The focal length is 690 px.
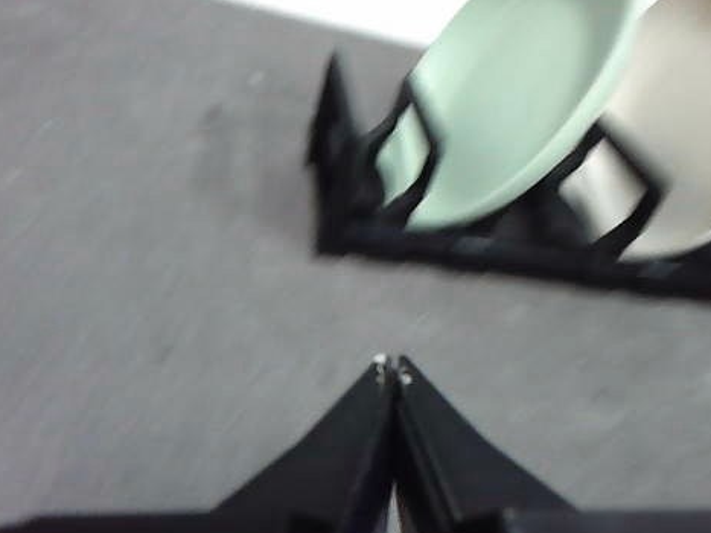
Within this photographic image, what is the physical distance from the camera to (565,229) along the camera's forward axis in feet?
1.556

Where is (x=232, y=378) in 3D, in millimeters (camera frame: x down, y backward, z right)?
(50, -313, -54)

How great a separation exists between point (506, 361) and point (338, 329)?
92 millimetres

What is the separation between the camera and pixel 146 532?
5.7cm

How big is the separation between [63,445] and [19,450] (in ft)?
0.048

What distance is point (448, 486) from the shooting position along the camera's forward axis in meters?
0.085

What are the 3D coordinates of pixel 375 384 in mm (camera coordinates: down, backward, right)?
(20, -117, 3)

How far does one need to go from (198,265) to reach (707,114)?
0.345 metres

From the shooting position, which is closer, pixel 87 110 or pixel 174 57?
pixel 87 110

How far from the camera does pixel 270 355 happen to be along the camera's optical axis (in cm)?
33.0

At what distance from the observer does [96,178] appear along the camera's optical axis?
410mm

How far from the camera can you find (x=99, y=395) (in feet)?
0.946

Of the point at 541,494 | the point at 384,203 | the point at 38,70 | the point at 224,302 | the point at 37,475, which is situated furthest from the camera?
the point at 38,70

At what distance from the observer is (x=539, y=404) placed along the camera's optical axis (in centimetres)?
34.7

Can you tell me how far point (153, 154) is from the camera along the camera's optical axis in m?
0.449

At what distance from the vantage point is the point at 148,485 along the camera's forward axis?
0.864ft

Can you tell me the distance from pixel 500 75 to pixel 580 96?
4.29 inches

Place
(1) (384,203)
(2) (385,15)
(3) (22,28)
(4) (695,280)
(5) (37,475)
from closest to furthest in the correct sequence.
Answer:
(5) (37,475) < (1) (384,203) < (4) (695,280) < (3) (22,28) < (2) (385,15)

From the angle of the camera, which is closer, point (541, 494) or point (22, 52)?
point (541, 494)

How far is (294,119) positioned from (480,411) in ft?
1.002

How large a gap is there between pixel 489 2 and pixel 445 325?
0.788ft

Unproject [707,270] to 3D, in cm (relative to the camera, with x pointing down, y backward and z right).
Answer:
(0.3, -46.8, 24.3)

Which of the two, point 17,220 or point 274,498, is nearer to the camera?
point 274,498
